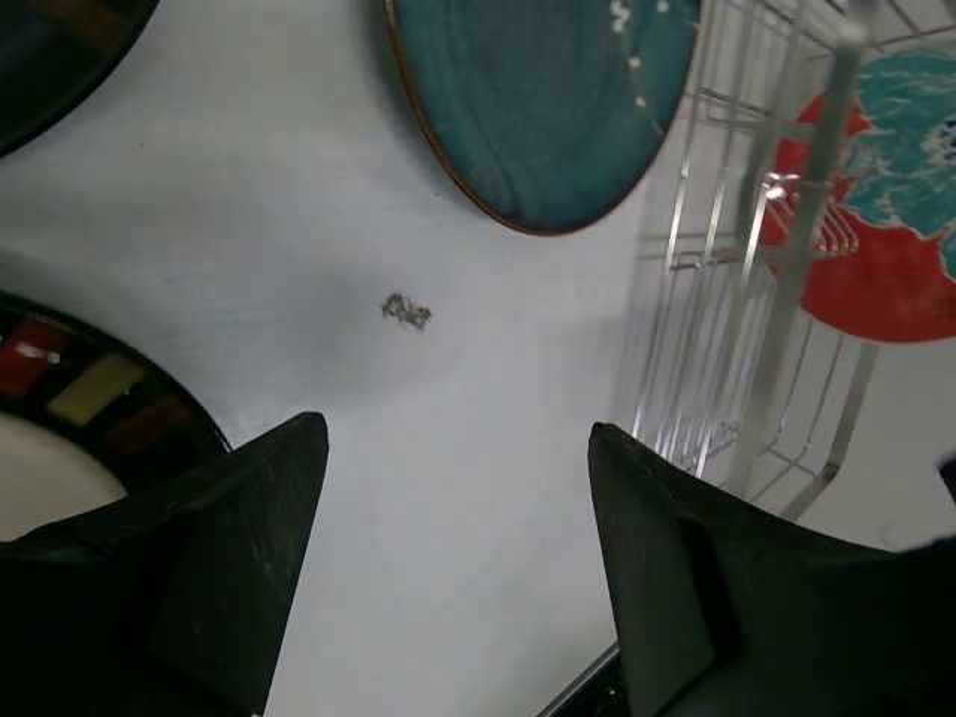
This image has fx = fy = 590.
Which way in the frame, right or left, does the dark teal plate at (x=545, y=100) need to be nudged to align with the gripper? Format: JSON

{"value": "left"}

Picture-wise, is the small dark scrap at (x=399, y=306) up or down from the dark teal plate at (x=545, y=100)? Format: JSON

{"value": "down"}

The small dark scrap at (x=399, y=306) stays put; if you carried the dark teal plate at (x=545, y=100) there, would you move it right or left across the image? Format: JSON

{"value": "left"}

